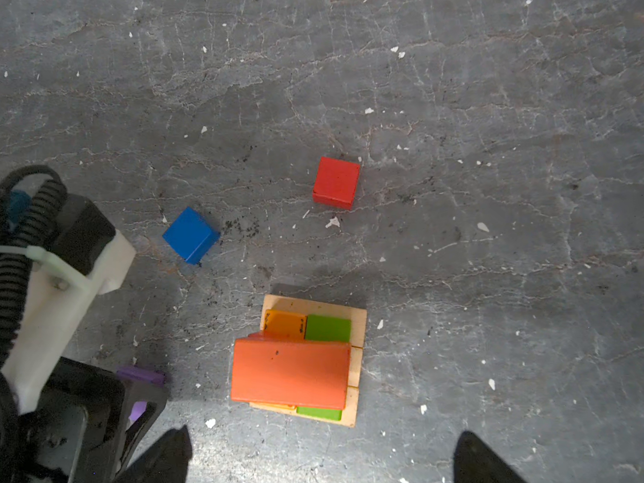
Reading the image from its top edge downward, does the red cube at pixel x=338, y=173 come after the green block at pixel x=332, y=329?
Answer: No
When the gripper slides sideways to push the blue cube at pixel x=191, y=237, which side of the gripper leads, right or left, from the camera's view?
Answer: Left
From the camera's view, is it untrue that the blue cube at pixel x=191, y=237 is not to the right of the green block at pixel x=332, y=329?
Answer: No
